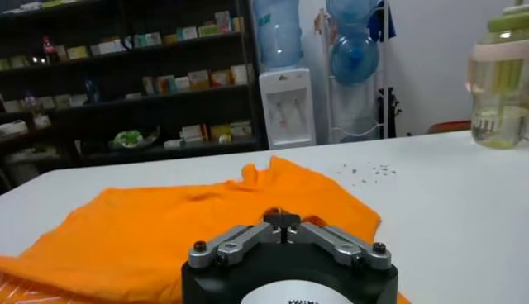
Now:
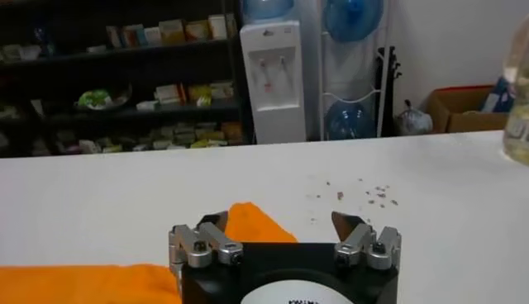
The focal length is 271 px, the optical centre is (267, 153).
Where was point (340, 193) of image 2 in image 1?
[354, 170]
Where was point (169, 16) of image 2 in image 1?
[196, 67]
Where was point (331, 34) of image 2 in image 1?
[337, 77]
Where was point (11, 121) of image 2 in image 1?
[52, 161]
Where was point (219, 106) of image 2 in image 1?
[238, 142]
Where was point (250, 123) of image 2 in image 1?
hidden
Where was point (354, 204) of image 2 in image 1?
[365, 175]
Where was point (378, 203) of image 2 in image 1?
[382, 173]
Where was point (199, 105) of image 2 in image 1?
[221, 141]
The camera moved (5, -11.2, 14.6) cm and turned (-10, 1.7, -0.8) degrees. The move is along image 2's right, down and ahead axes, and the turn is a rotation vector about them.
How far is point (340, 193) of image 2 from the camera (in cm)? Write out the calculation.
Match in image 1: (354, 170)
Lens distortion: small
With the camera's turn undone = (354, 170) rotated by (10, -1.7, 0.8) degrees = (346, 124)
Shift in y = 124 - 193 = -69 px
Pixels from centre = 124 - 153 = -29 px
Depth = (focal length * move down - pixels from centre * move ahead) / shift = (271 * (-11.2) - (-29) * 14.6) / (-69) = (-3035.2 - (-423.4)) / (-69) = -2611.8 / (-69) = 37.9 cm
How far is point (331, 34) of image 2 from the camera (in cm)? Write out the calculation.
Match in image 1: (337, 77)
Lens distortion: small
With the camera's turn undone = (337, 77) rotated by (10, -1.7, 0.8) degrees = (334, 25)
Shift in y = 25 - 34 = -9 px, too small to triangulate
Depth by eye ~ 132.5 cm
